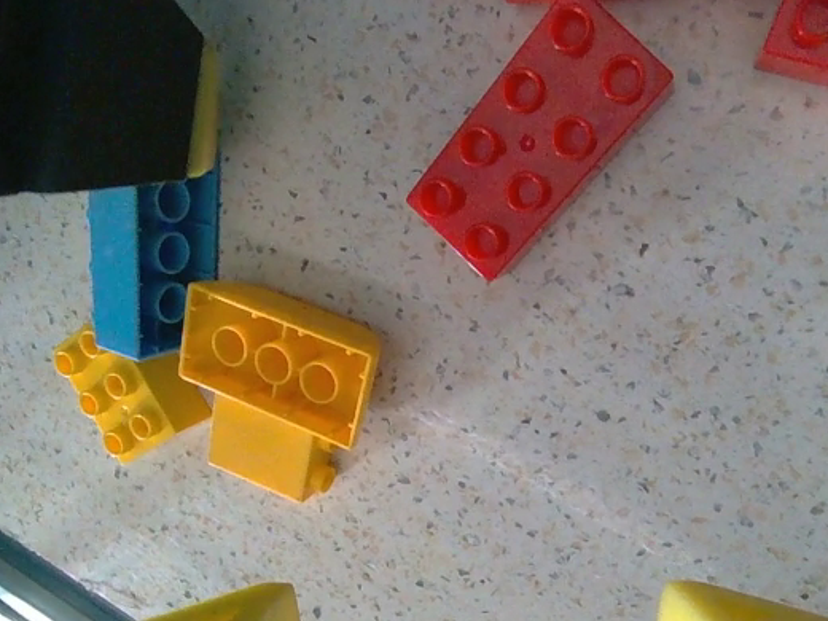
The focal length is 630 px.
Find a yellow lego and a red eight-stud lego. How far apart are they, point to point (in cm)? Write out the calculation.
Yellow lego: pixel (279, 363), depth ≈ 19.0 cm
Red eight-stud lego: pixel (540, 134), depth ≈ 14.7 cm
Difference across the image ≈ 9.2 cm
Depth difference = 19.0 - 14.7 = 4.3 cm
Distance = √(difference across the image² + depth difference²) = √(9.2² + 4.3²) = 10.2 cm
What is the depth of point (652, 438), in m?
0.179
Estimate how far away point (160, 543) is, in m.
0.257
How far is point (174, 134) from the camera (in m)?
0.152
